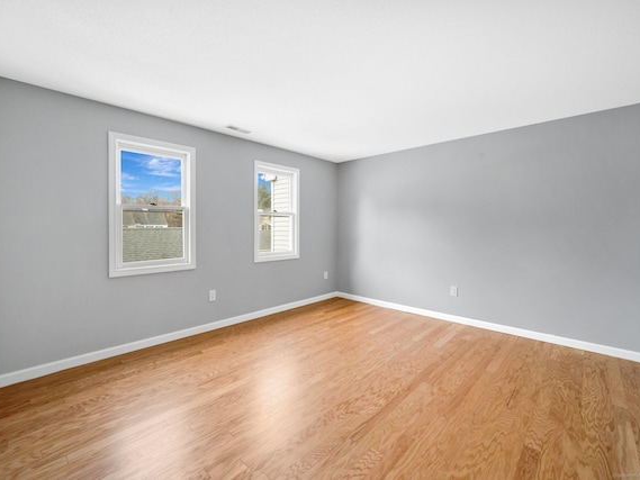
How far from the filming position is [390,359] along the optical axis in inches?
113

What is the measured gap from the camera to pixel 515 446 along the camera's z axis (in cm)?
174

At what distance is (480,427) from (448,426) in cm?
20

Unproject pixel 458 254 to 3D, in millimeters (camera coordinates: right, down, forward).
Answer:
(1838, 194, 4001)

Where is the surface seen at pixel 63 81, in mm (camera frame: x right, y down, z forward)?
(-2083, -1286, 2334)

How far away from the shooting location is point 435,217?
4.20m

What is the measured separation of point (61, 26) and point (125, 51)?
0.33 meters

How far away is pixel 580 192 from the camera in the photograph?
10.4ft

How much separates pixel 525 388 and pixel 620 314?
60.3 inches

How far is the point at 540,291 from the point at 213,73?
3.98m

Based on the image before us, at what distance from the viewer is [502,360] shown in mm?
2880

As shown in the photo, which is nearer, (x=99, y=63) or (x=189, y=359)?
(x=99, y=63)

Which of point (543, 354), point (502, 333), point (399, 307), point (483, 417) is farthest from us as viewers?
point (399, 307)

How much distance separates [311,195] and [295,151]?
2.46 ft

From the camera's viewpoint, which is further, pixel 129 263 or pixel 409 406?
pixel 129 263

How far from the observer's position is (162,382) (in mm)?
2347

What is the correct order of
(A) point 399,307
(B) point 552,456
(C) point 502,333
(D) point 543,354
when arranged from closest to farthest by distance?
(B) point 552,456, (D) point 543,354, (C) point 502,333, (A) point 399,307

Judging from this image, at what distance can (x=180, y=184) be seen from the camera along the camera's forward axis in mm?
3386

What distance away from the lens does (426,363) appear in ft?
9.17

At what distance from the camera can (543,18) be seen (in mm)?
1701

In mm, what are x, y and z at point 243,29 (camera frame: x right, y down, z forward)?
(-463, -1265, 1764)

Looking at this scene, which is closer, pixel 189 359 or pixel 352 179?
pixel 189 359

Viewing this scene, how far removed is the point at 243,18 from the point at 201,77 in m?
0.82
